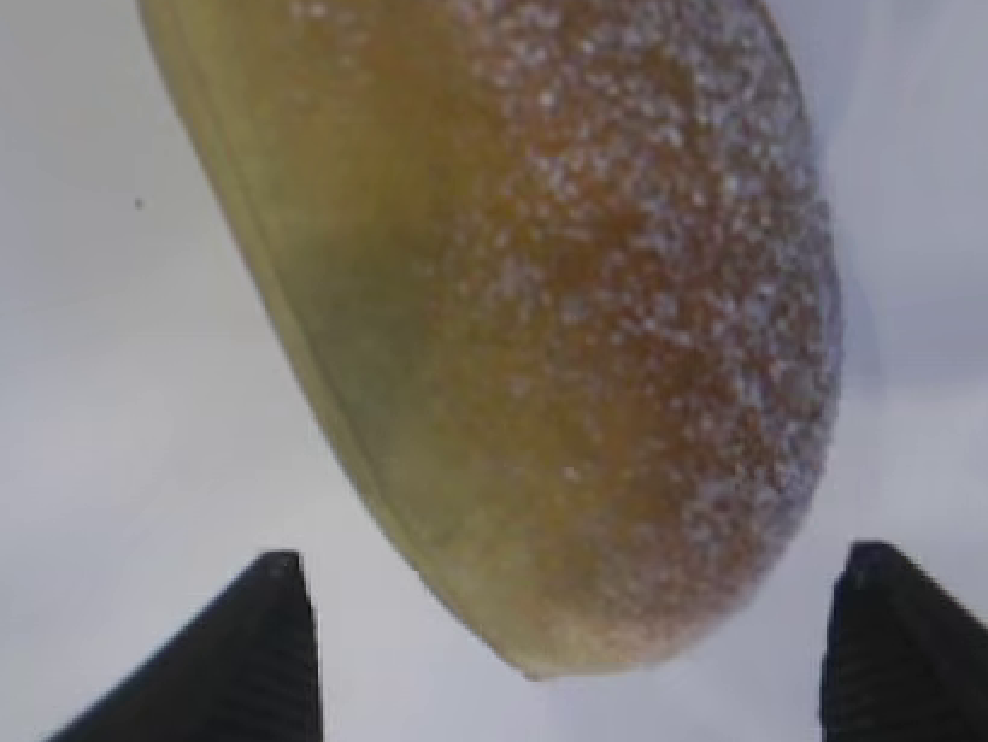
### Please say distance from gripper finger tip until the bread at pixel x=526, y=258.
About 36 millimetres.

